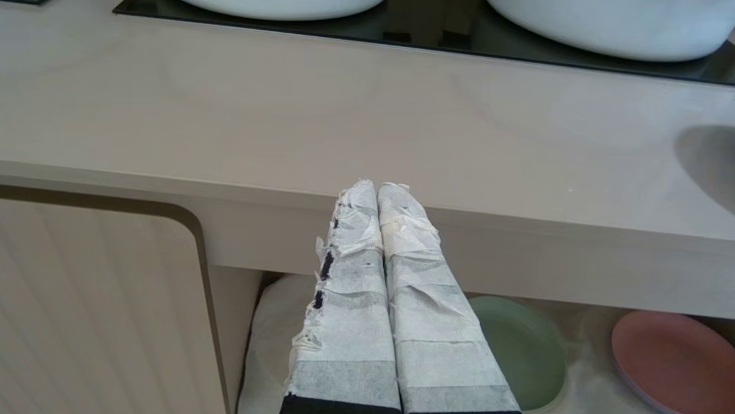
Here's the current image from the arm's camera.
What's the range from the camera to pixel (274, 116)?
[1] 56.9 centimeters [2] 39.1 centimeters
2

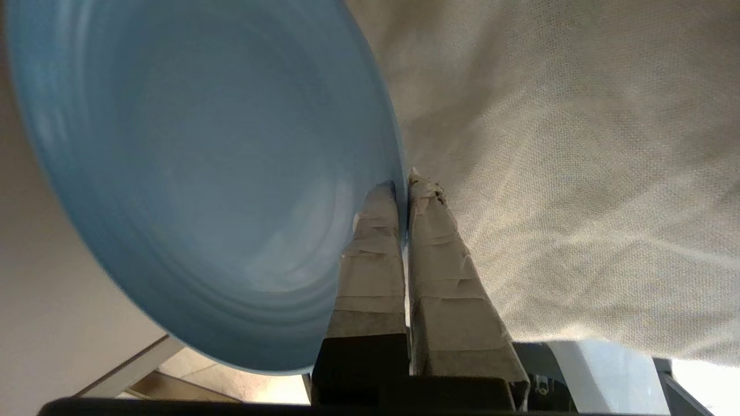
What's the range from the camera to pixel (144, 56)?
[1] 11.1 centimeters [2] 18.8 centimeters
2

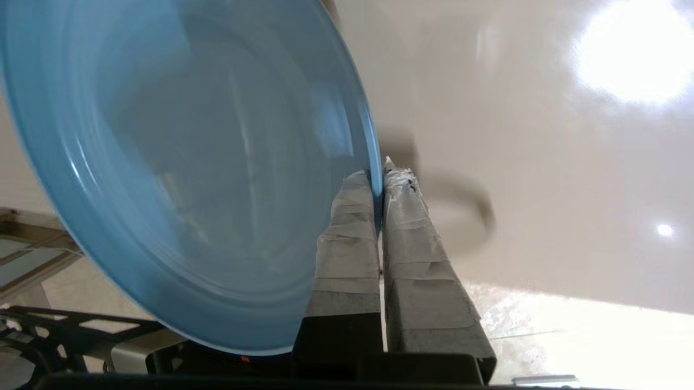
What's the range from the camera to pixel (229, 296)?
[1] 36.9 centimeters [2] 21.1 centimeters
2

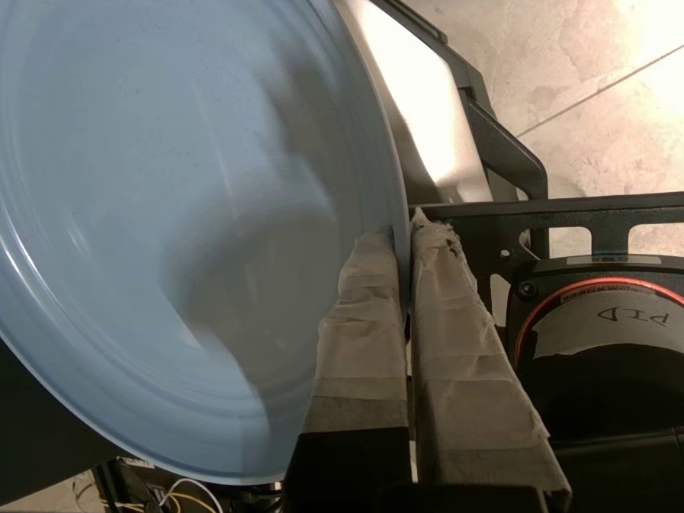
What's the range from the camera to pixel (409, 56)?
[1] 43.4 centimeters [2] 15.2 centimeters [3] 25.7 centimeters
1

